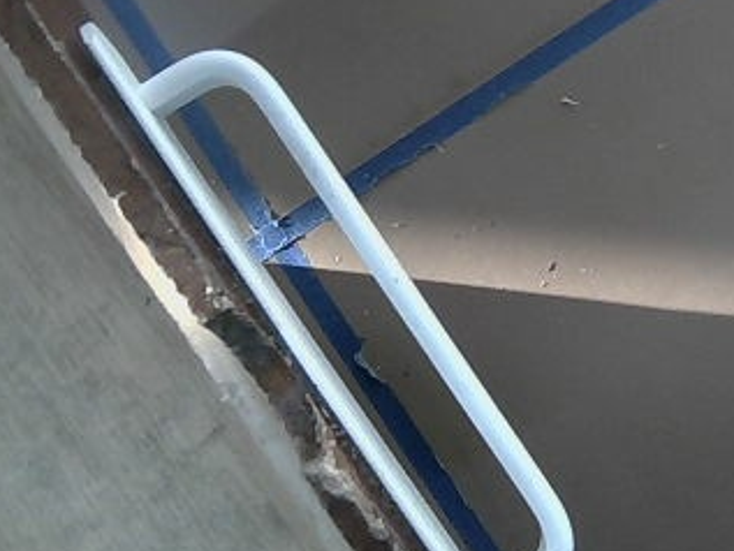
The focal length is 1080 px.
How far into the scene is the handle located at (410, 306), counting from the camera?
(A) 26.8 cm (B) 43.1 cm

A

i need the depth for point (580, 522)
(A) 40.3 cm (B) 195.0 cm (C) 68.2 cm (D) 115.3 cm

A

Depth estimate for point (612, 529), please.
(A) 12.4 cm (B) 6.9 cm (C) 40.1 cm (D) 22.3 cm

C

